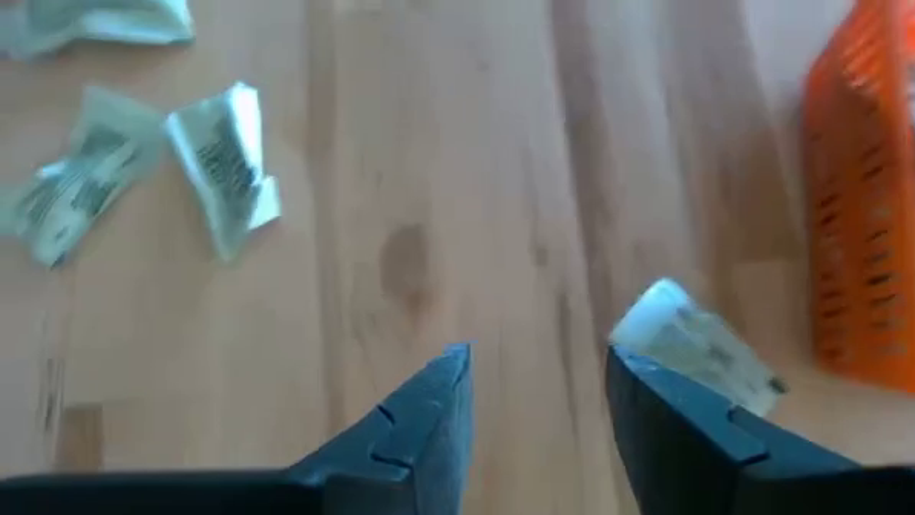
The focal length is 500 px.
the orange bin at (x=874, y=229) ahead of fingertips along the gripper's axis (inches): 2.1
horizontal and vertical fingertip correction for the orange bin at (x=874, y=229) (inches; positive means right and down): +4.2, -0.6
